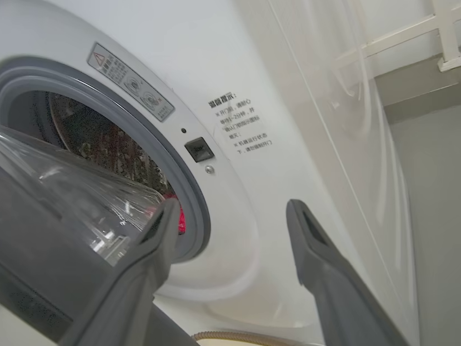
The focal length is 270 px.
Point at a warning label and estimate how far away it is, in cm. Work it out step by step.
Pixel: (104, 61)
Edge pixels: (91, 51), (169, 113)
Span in pixels = sqrt((169 - 91)^2 + (113 - 51)^2) = 100 px
Actual span ≈ 8.1 cm
Depth = focal length * actual span / span in pixels = 270 * 8.1 / 100 = 21.9 cm
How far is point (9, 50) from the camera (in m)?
0.27
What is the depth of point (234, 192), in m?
0.27
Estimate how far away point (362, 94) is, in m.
0.41
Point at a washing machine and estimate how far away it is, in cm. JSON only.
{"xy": [178, 55], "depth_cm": 17.8}
